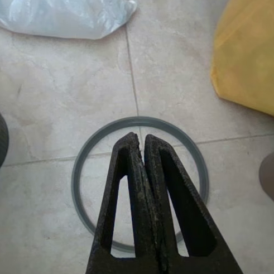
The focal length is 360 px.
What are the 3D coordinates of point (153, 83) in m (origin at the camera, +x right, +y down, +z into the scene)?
(0.032, -0.106, 0.730)

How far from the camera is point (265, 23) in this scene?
57.1 cm

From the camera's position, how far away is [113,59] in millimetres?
738

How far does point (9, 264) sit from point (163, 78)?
46.2cm

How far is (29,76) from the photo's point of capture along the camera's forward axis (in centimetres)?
72.1

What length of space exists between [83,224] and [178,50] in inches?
15.60

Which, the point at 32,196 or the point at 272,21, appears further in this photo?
the point at 32,196

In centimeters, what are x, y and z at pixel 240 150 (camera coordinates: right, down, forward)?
(19.9, 2.7, 70.4)

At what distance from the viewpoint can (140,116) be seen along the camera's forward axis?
712 millimetres

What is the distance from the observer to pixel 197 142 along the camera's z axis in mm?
703

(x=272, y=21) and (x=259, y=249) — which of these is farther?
(x=259, y=249)

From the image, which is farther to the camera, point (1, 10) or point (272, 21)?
point (1, 10)

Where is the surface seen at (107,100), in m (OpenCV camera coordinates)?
(-0.061, -0.072, 0.716)

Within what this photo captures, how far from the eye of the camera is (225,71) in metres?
0.69

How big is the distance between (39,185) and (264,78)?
0.44 meters

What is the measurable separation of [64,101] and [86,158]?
0.13 meters

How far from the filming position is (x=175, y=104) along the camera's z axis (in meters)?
0.72

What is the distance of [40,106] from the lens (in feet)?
2.32

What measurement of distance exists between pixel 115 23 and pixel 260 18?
273 millimetres

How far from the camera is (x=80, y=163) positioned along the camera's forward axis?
2.226 ft

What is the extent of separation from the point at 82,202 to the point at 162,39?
369mm
